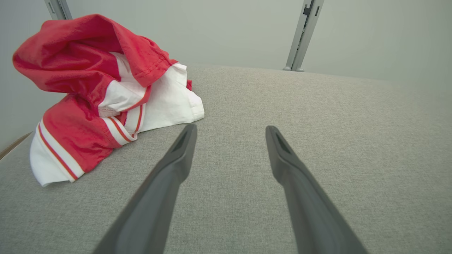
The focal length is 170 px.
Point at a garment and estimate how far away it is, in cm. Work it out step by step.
Position in the image: (102, 95)
Edges: (60, 20), (122, 145)
Span in the image = √((122 − 60)² + (145 − 20)²) = 140 px
Actual span ≈ 16.1 cm
Depth = focal length × actual span / span in the image = 170 × 16.1 / 140 = 19.6 cm
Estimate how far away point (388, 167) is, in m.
0.235
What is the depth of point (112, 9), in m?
0.690
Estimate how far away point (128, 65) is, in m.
0.225
